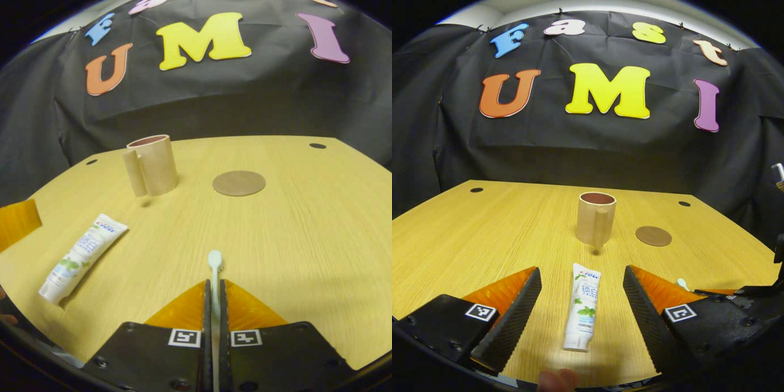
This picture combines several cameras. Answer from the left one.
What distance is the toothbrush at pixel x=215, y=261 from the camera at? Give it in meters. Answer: Seen from the camera, the toothbrush at pixel x=215, y=261 lies at a depth of 0.156 metres.
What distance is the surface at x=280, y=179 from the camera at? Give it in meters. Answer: Seen from the camera, the surface at x=280, y=179 lies at a depth of 0.289 metres.
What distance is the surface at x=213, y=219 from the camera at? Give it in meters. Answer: Seen from the camera, the surface at x=213, y=219 lies at a depth of 0.225 metres.
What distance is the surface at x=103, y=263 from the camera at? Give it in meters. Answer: Seen from the camera, the surface at x=103, y=263 lies at a depth of 0.181 metres.
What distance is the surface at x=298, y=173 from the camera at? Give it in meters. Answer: Seen from the camera, the surface at x=298, y=173 lies at a depth of 0.298 metres.
